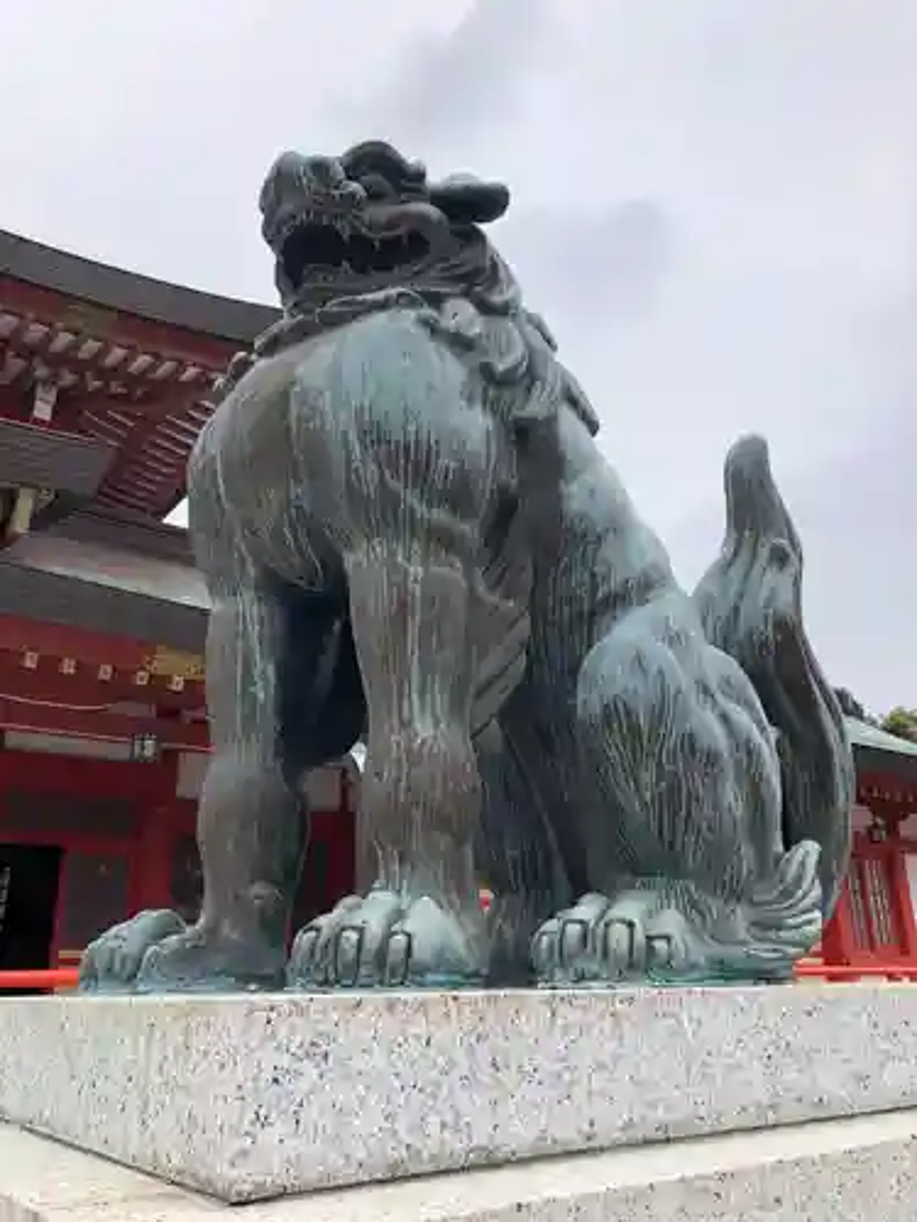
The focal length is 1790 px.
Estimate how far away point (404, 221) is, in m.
3.264
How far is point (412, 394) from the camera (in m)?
3.106
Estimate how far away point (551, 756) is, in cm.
337.9
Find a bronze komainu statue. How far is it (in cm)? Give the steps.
Location: (480, 648)
Endpoints: (282, 157), (619, 978)
Apparent size = √((619 - 282)² + (978 - 157)²) = 887 px
True size ≈ 160.0 cm
Depth = focal length · true size / apparent size = 1790 · 160.0 / 887 = 322.9 cm
